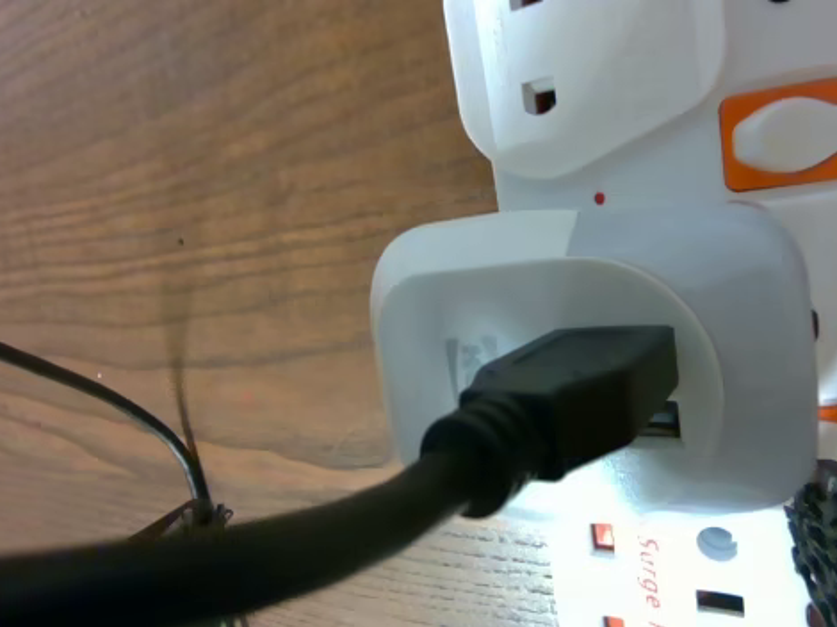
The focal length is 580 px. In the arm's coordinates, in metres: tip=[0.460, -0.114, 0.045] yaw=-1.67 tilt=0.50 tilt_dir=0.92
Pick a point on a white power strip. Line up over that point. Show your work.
White power strip: at (668, 586)
Where the gripper would land: (581, 426)
Offset right in the picture ≈ 0.025 m
Offset up in the picture ≈ -0.022 m
Picture right, in the arm's axes = (cos(yaw), sin(yaw)) = (cos(-1.67), sin(-1.67)) = (-0.099, -0.995)
Picture up, in the arm's axes = (-sin(yaw), cos(yaw)) = (0.995, -0.099)
Move = offset right · picture right + offset up · picture up = 0.025 · (-0.099, -0.995) + (-0.022) · (0.995, -0.099) = (-0.024, -0.023) m
New position = tip + move = (0.460, -0.114) + (-0.024, -0.023) = (0.436, -0.137) m
Length of the move = √((-0.024)² + (-0.023)²) = 0.033 m
Lined up before the move (within 0.02 m)? 0.033 ≥ 0.02, so no
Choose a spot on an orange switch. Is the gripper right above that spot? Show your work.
Orange switch: at (814, 105)
Where the gripper would land: (581, 426)
Offset right in the picture ≈ 0.043 m
Offset up in the picture ≈ 0.068 m
Picture right, in the arm's axes = (cos(yaw), sin(yaw)) = (cos(-1.67), sin(-1.67)) = (-0.099, -0.995)
Picture up, in the arm's axes = (-sin(yaw), cos(yaw)) = (0.995, -0.099)
Move = offset right · picture right + offset up · picture up = 0.043 · (-0.099, -0.995) + 0.068 · (0.995, -0.099) = (0.063, -0.050) m
New position = tip + move = (0.460, -0.114) + (0.063, -0.050) = (0.523, -0.164) m
Length of the move = √(0.063² + (-0.050)²) = 0.080 m
Lined up (within 0.02 m)? 0.080 ≥ 0.02, so no
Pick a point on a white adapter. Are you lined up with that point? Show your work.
White adapter: at (494, 278)
Where the gripper would land: (581, 426)
Offset right in the picture ≈ 0.003 m
Offset up in the picture ≈ 0.041 m
Picture right, in the arm's axes = (cos(yaw), sin(yaw)) = (cos(-1.67), sin(-1.67)) = (-0.099, -0.995)
Picture up, in the arm's axes = (-sin(yaw), cos(yaw)) = (0.995, -0.099)
Move = offset right · picture right + offset up · picture up = 0.003 · (-0.099, -0.995) + 0.041 · (0.995, -0.099) = (0.040, -0.007) m
New position = tip + move = (0.460, -0.114) + (0.040, -0.007) = (0.500, -0.121) m
Length of the move = √(0.040² + (-0.007)²) = 0.041 m
Lined up (within 0.02 m)? 0.041 ≥ 0.02, so no
